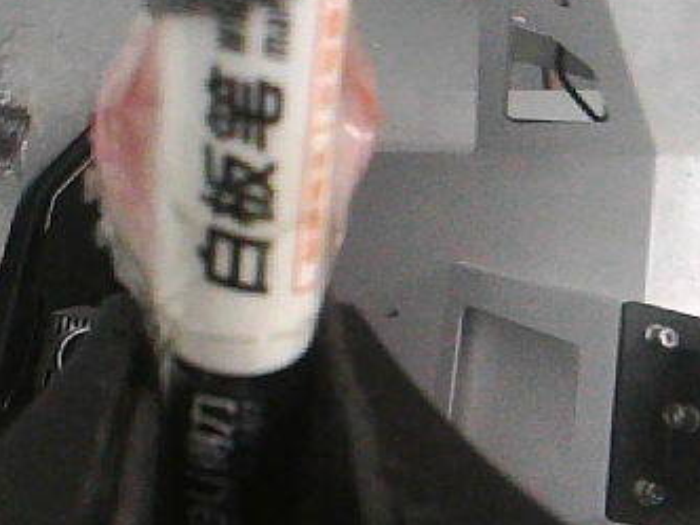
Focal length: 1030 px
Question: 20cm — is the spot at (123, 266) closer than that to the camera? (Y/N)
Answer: Y

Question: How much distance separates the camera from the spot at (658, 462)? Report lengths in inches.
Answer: 14.2in

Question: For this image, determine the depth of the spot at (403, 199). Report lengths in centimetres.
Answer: 64.7cm

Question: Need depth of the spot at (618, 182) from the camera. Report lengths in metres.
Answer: 0.531m

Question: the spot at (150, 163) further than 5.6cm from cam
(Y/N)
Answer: Y

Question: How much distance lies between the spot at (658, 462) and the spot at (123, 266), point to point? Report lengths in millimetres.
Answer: 284mm

